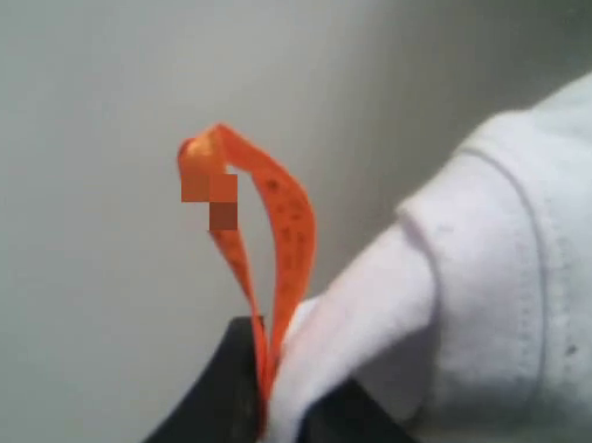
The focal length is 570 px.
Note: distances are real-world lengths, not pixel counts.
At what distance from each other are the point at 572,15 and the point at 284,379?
0.560m

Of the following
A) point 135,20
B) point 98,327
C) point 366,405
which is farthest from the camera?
point 98,327

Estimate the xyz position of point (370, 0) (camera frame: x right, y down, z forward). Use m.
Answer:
(0.063, -0.189, 0.492)

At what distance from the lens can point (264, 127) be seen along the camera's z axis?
0.530m

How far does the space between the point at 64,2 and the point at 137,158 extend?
0.138 meters

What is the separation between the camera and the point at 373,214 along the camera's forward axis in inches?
24.58

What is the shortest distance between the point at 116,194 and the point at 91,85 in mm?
100

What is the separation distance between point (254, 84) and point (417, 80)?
157 millimetres

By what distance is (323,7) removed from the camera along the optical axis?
0.485m

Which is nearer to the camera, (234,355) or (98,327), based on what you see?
(234,355)

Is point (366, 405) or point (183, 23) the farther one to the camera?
point (183, 23)

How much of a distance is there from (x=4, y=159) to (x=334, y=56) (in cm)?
29.7

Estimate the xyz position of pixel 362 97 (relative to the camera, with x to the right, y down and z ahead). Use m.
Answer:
(0.062, -0.116, 0.540)

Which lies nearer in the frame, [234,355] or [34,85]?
[234,355]

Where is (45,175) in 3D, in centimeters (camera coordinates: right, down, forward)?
(-21.8, -4.0, 49.2)

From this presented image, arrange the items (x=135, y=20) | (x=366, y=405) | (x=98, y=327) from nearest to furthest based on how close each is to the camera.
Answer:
(x=366, y=405)
(x=135, y=20)
(x=98, y=327)

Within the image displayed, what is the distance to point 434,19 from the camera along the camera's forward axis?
20.36 inches

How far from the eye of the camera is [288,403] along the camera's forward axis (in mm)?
90

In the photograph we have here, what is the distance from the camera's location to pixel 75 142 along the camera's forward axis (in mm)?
485

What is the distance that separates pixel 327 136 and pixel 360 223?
0.391 ft

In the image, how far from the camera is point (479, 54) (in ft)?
1.796

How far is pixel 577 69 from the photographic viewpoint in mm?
574

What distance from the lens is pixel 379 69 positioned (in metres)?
0.529
